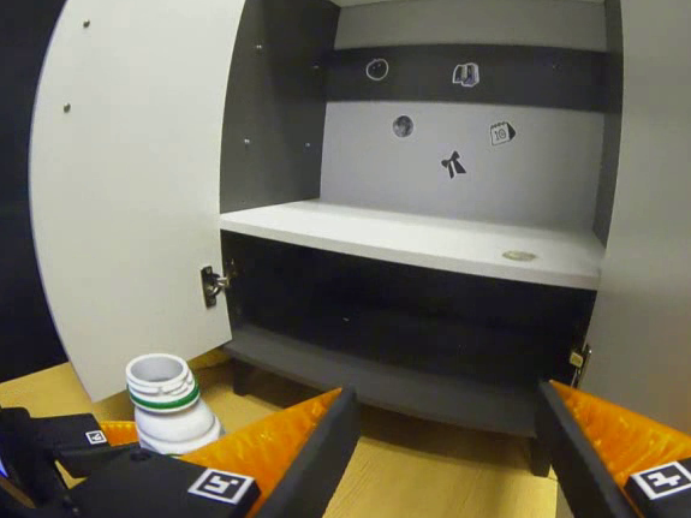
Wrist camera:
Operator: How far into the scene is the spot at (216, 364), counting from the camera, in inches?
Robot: 29.3 inches
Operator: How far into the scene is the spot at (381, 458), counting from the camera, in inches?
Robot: 19.4 inches
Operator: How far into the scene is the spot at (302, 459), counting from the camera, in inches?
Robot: 4.0 inches
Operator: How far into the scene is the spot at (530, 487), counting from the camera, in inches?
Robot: 15.5 inches
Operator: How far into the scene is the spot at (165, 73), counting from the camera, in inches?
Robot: 14.1 inches
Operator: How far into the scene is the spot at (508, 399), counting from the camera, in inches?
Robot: 17.4 inches
